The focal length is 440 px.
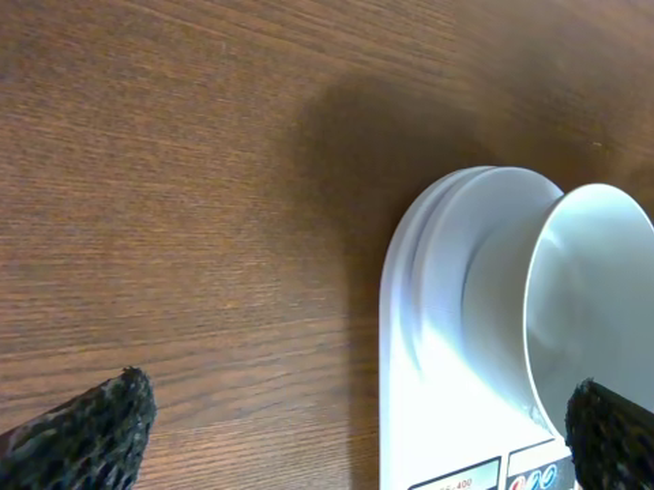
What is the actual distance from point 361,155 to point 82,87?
0.409 ft

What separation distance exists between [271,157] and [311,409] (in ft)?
0.393

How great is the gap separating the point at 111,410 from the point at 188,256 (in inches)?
4.15

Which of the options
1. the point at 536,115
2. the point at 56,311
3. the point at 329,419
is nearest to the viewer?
the point at 56,311

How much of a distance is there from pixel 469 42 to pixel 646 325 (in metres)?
0.197

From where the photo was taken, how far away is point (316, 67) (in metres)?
0.223

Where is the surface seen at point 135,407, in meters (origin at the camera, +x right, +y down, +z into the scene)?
(-0.041, 0.035, 0.099)

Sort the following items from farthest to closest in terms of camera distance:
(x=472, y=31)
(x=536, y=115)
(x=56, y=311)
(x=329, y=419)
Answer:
(x=536, y=115) > (x=472, y=31) > (x=329, y=419) > (x=56, y=311)

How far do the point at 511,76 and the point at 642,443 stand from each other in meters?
0.276

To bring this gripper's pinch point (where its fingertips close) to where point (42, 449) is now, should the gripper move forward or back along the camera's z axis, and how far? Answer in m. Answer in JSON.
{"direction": "back", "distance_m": 0.023}

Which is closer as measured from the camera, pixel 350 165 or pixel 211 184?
pixel 211 184

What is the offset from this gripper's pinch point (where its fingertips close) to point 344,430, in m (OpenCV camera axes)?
(0.001, 0.058, 0.123)

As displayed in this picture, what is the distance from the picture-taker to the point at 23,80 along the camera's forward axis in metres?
0.168

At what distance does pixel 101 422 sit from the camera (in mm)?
86

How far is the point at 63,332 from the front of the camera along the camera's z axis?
169mm

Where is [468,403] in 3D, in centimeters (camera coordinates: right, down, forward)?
(7.3, 8.2, 22.3)

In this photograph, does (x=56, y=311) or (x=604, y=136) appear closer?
(x=56, y=311)

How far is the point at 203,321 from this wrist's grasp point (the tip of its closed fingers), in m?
0.113

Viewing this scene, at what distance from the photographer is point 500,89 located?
285 millimetres

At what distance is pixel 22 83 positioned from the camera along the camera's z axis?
168mm

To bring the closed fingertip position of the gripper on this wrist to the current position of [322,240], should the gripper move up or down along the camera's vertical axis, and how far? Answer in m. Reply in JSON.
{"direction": "up", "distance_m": 0.036}

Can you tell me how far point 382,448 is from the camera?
0.696 feet

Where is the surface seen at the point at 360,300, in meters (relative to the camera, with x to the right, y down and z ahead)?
(0.018, 0.028, 0.226)

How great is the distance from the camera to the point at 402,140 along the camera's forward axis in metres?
0.245

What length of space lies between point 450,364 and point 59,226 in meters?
0.171

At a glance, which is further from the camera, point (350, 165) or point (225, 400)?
point (350, 165)

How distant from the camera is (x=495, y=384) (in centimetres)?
18.5
